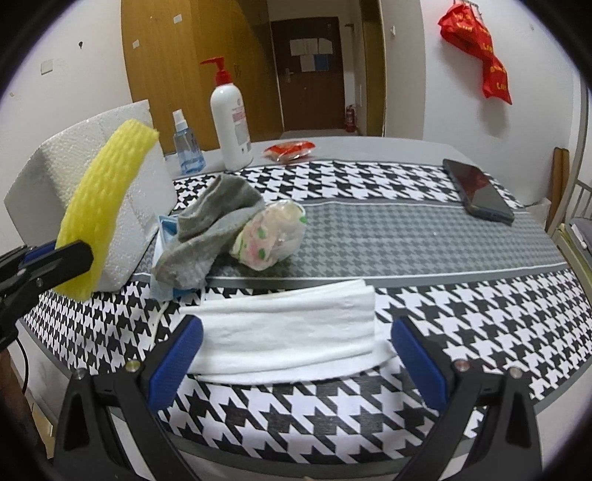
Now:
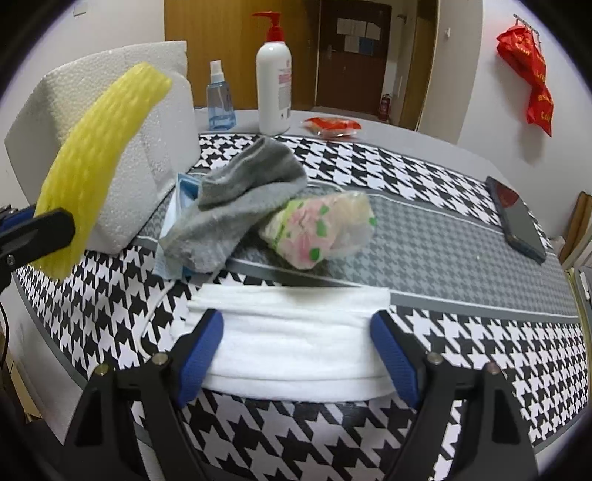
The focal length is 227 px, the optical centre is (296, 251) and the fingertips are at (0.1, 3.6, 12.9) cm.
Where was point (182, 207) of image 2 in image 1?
[166, 242]
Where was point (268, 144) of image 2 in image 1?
[224, 179]
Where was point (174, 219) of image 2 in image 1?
[161, 252]
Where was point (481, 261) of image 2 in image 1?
[439, 236]
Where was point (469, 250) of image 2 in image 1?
[425, 229]
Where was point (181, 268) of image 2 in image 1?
[171, 290]
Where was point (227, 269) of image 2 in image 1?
[208, 286]
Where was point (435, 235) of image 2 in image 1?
[389, 224]
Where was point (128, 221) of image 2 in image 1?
[124, 261]
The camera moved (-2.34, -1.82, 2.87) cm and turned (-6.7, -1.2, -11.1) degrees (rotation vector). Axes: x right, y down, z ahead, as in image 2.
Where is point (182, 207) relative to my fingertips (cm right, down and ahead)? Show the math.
Match in image 1: (166, 242)
Lens distortion: large, but it mostly cancels out here
Corrected for the turn = (166, 242) rotated by (6.7, 1.2, 11.1) degrees = (177, 191)
Parallax in y = 191 - 207 = -16 px
Pixels from centre = 191 - 251 = -60 px
Depth = (focal length * move down - pixels from centre * move ahead) / parallax = (227 * (-1.82) - (-60) * 2.87) / (-16) = (-413.14 - (-172.2)) / (-16) = -240.94 / (-16) = 15.1 cm
Right of the camera: about -8.4 cm
Down from the camera: about -3.3 cm
Offset = (right, down, depth) - fingertips = (-8.4, -3.3, 15.1) - (0.1, 3.6, 12.9) = (-8.5, -6.9, 2.2) cm
If I closed now, would that point be between the fingertips? no
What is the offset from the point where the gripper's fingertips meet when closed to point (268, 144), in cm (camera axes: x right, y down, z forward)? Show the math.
Match in image 1: (224, 179)
Lens distortion: too large to triangulate
Depth: about 14.4 cm
Right of the camera: about -1.9 cm
Down from the camera: about -7.4 cm
Offset = (right, down, depth) - fingertips = (-1.9, -7.4, 14.4) - (0.1, 3.6, 12.9) = (-2.0, -11.0, 1.5) cm
If I closed now, would that point be between the fingertips? no
